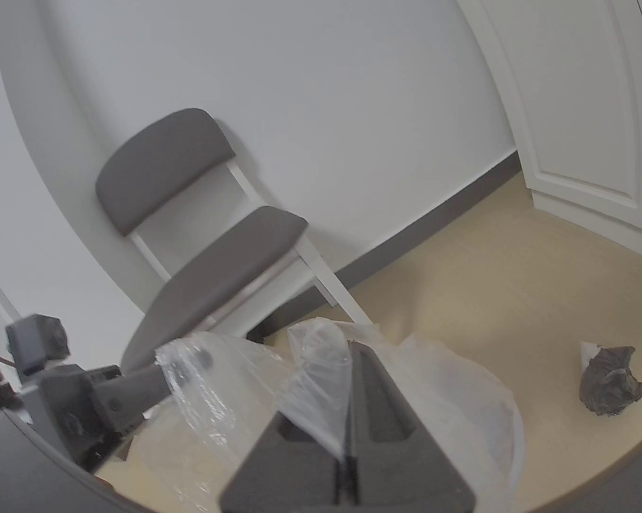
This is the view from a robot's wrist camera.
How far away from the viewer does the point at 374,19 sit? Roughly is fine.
50 cm
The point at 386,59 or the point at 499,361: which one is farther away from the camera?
the point at 386,59
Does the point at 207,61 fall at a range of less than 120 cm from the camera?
yep
